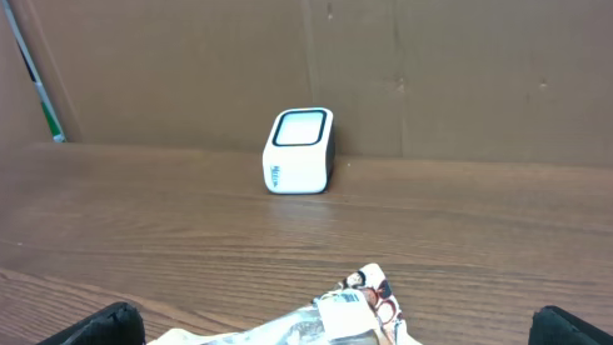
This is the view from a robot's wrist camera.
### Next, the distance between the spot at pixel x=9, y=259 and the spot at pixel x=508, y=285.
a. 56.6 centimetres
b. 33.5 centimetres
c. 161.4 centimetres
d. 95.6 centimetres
a

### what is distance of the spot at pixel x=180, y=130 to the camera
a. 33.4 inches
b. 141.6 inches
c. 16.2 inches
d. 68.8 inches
a

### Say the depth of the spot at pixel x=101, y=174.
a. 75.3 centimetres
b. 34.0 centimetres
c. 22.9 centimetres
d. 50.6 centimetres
a

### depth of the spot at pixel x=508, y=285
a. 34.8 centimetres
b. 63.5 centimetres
a

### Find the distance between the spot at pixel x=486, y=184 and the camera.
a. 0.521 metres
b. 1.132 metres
a

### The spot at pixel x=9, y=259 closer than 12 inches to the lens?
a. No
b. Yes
a

